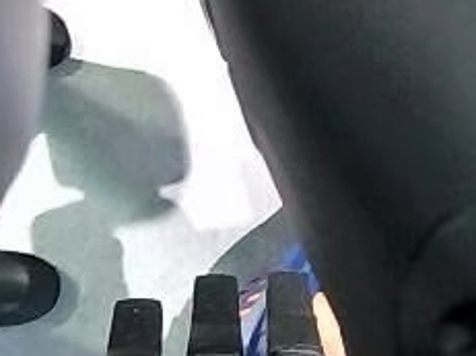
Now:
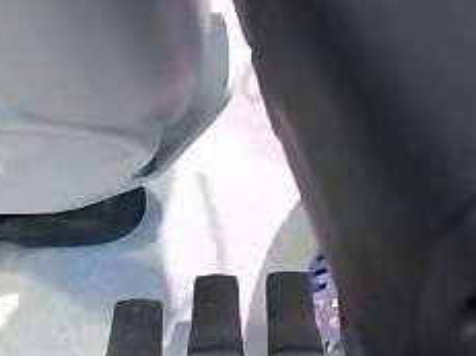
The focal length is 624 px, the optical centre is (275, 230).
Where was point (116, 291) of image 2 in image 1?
out of view
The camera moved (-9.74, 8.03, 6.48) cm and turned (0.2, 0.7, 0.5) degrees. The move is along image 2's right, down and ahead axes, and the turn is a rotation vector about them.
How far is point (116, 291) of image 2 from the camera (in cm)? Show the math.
Match in image 1: out of view, so can't triangulate
Estimated depth ≈ 51.7 cm
